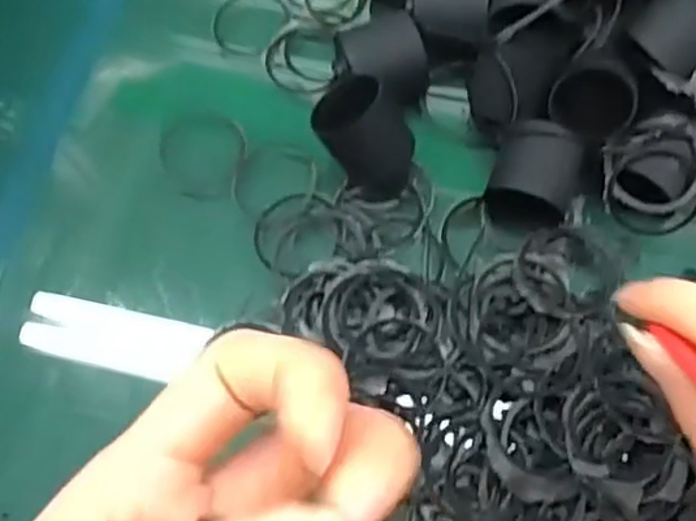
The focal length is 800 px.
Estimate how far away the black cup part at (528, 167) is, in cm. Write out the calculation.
Endpoints: (535, 120), (535, 228)
Physical span ≈ 4.0 cm
Span in the image = 228 - 120 = 108 px
Distance = focal length × physical span / span in the image = 800 × 4.0 / 108 = 29.6 cm
